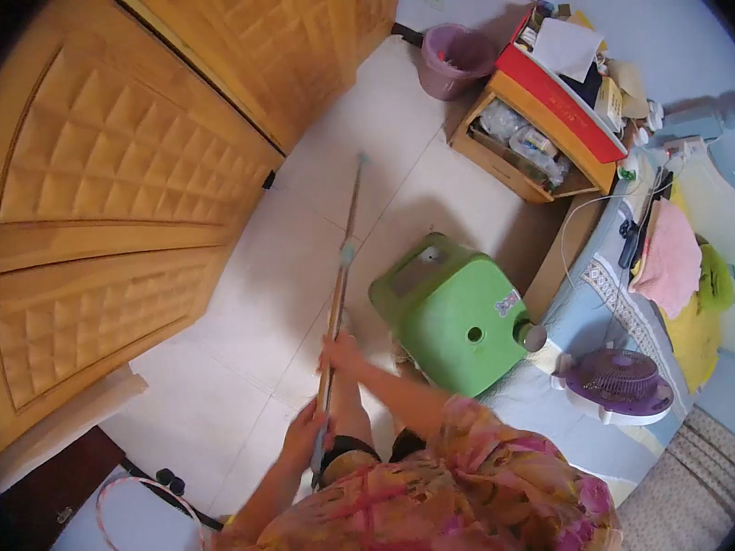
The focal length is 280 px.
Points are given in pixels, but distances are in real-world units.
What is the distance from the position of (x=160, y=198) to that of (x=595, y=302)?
1.108 meters

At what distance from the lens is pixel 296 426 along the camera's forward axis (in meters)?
0.383

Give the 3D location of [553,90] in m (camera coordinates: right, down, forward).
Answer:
(0.444, -0.453, 0.454)

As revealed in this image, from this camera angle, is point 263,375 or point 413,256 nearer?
point 413,256

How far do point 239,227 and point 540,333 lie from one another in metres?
1.017

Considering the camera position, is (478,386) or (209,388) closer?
(478,386)

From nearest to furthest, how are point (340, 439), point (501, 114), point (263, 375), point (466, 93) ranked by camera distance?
point (340, 439) < point (501, 114) < point (466, 93) < point (263, 375)

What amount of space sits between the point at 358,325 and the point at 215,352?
659 millimetres

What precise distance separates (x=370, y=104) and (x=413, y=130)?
0.205 m

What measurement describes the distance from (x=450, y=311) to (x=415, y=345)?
0.118 m

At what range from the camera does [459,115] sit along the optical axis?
939 millimetres

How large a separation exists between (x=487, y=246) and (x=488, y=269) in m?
0.507

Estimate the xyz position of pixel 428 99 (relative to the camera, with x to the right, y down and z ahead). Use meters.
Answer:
(0.244, -0.724, 0.971)

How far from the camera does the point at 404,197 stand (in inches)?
41.50

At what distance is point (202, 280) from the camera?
37.30 inches

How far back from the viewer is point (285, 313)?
3.540 ft

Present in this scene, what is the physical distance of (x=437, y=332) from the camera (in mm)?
635

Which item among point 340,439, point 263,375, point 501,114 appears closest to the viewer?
point 340,439

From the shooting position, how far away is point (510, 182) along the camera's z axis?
90.3 cm

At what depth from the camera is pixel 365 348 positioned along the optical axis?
102.1cm

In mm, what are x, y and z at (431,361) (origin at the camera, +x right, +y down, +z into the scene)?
(156, 209, 650)

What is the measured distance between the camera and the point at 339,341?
0.487 meters

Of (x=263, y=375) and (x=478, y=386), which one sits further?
(x=263, y=375)
